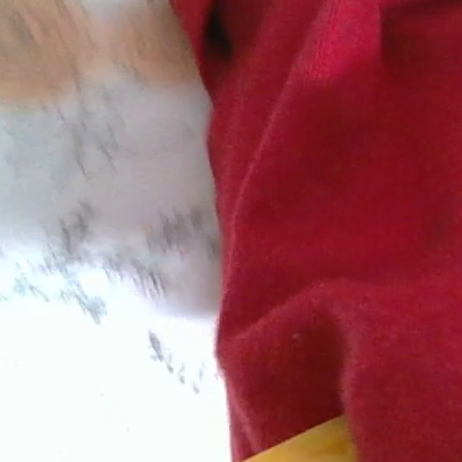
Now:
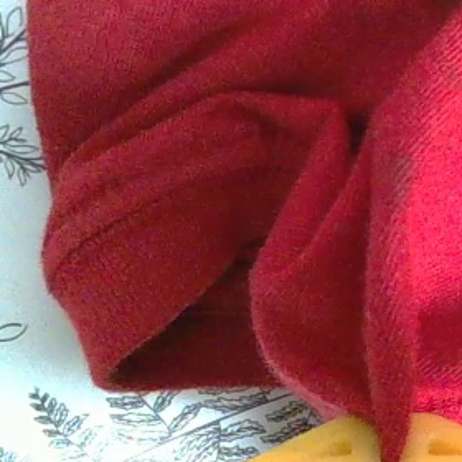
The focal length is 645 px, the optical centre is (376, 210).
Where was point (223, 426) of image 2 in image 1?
out of view
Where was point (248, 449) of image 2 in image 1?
out of view
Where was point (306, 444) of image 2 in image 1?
on the gripper
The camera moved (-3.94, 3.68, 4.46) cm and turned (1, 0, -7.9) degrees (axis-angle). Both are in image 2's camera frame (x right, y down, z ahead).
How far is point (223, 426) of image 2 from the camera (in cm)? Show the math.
Same point in image 1: out of view, so can't triangulate
Estimated depth: about 14.0 cm
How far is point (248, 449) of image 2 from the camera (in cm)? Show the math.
Same point in image 1: out of view, so can't triangulate
Estimated depth: about 14.2 cm
